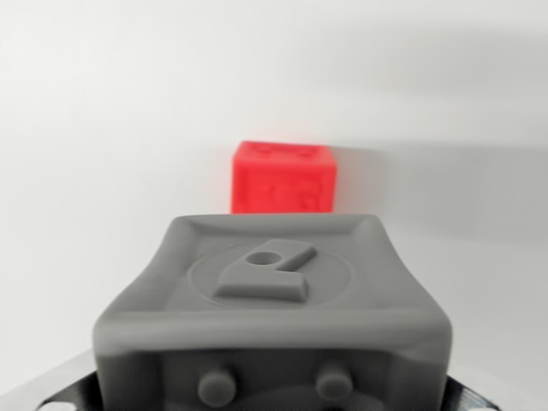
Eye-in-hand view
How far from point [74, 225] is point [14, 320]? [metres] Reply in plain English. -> The segment joining point [14, 320] and point [74, 225] has a length of 0.086 metres.
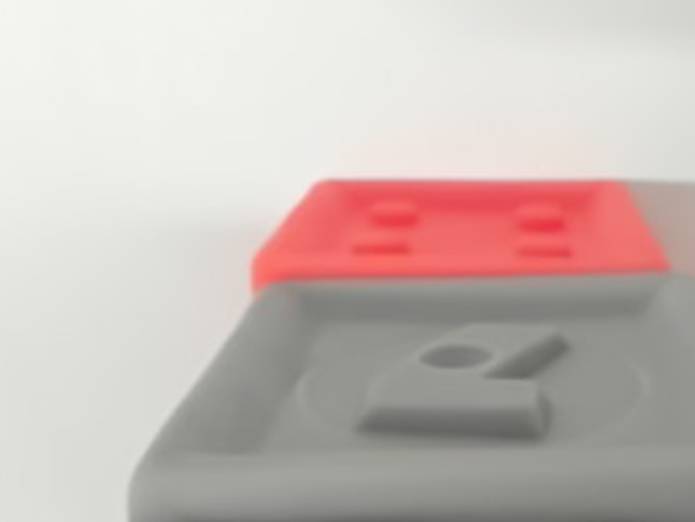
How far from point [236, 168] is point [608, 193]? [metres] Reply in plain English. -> The segment joining point [608, 193] and point [236, 168] has a length of 0.064 metres.
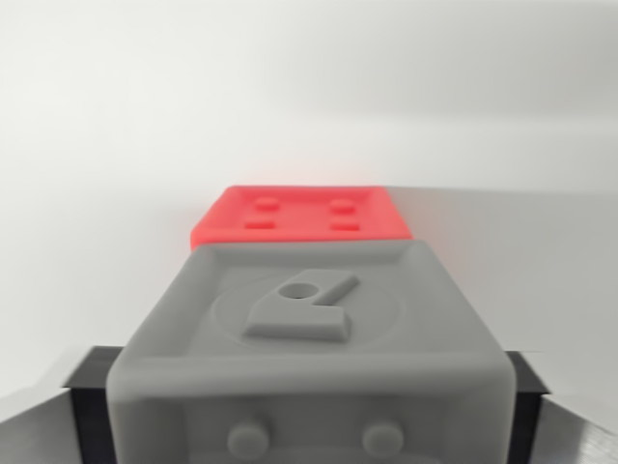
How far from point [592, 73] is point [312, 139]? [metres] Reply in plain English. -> The segment joining point [312, 139] and point [592, 73] has a length of 0.092 metres.
